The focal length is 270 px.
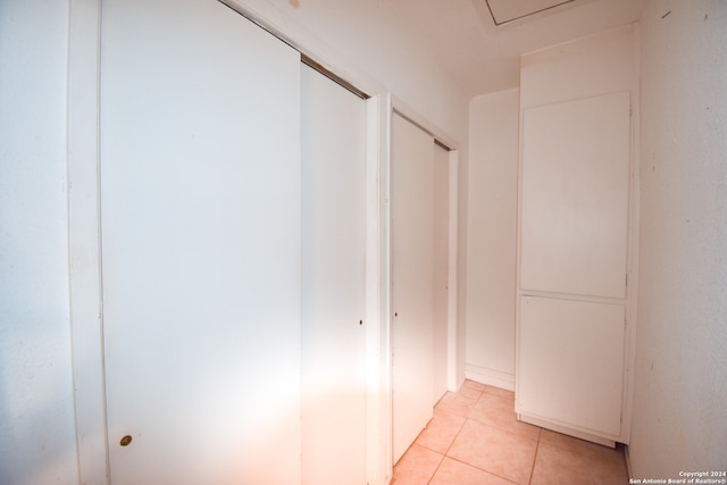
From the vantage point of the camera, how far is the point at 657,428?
1110 millimetres

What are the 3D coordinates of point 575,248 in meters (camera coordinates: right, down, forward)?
(1.50, 0.04, 1.95)

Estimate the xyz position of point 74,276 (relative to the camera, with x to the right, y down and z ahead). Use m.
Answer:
(-0.61, 0.07, 0.58)

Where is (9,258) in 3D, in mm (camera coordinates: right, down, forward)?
(-673, 30, 522)

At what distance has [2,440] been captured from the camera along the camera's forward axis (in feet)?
1.68

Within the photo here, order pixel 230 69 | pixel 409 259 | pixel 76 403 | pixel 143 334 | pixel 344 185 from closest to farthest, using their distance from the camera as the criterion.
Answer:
pixel 76 403 < pixel 143 334 < pixel 230 69 < pixel 344 185 < pixel 409 259

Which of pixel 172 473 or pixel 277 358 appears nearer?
pixel 172 473

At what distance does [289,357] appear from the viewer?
105 cm

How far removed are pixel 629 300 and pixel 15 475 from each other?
2.71m

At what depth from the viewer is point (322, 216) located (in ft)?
4.16

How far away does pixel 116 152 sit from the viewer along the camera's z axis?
0.65 metres

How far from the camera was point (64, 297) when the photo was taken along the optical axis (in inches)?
22.8

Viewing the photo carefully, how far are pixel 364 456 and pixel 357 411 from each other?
0.92 ft

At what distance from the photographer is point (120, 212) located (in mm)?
658

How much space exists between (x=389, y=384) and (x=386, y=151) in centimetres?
132

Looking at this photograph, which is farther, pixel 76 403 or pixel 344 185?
pixel 344 185

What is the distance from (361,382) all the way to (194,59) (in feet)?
5.09

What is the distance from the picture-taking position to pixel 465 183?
2699 millimetres

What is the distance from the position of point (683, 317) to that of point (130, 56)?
68.2 inches

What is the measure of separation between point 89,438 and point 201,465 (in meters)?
0.34

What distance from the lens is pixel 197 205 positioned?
31.1 inches

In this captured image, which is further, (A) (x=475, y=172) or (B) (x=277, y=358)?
(A) (x=475, y=172)

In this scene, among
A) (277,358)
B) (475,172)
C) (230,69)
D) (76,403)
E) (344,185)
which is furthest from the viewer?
(475,172)
